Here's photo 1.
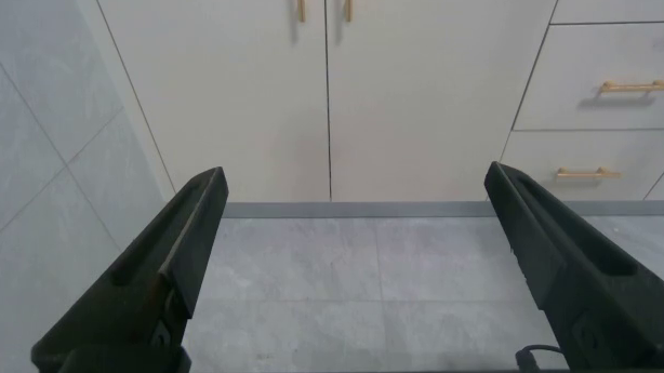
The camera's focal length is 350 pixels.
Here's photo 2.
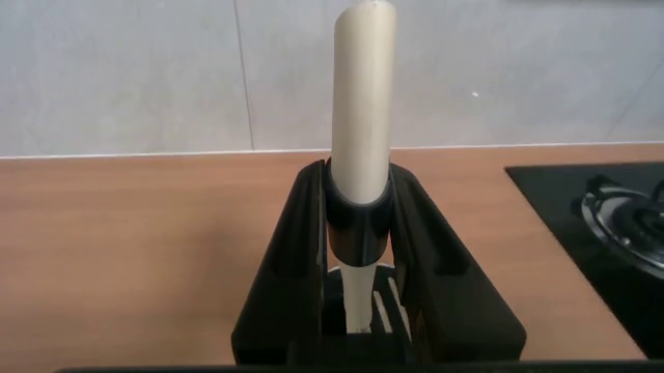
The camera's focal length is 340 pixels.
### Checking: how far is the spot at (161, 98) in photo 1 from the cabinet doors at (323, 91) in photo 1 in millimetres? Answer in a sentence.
A string stretched from the spot at (161, 98) in photo 1 to the cabinet doors at (323, 91) in photo 1 would measure 346 mm.

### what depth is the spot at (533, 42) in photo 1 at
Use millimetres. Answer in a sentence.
The spot at (533, 42) in photo 1 sits 674 mm from the camera.

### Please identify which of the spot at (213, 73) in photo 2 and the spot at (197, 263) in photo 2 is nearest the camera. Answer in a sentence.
Looking at the spot at (213, 73) in photo 2 and the spot at (197, 263) in photo 2, the camera sits closer to the spot at (197, 263) in photo 2.

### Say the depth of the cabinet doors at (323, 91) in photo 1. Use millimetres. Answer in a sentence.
From where the picture was taken, the cabinet doors at (323, 91) in photo 1 is about 742 mm away.

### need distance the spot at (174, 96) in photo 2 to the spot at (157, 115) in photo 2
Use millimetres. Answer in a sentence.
The spot at (174, 96) in photo 2 and the spot at (157, 115) in photo 2 sit about 58 mm from each other.

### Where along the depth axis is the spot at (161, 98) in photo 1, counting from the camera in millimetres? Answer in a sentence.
The camera is separated from the spot at (161, 98) in photo 1 by 746 mm.

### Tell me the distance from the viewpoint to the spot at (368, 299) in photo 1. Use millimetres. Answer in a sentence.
Measured from the camera, the spot at (368, 299) in photo 1 is 843 mm away.

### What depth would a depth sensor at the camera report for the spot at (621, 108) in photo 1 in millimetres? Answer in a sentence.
The spot at (621, 108) in photo 1 lies at roughly 770 mm from the camera.

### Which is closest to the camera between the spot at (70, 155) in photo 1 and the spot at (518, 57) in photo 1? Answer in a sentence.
Between the spot at (70, 155) in photo 1 and the spot at (518, 57) in photo 1, the lens is nearest to the spot at (70, 155) in photo 1.

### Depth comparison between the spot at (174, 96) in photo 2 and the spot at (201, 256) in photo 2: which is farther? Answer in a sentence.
Between the spot at (174, 96) in photo 2 and the spot at (201, 256) in photo 2, the object deeper in the scene is the spot at (174, 96) in photo 2.

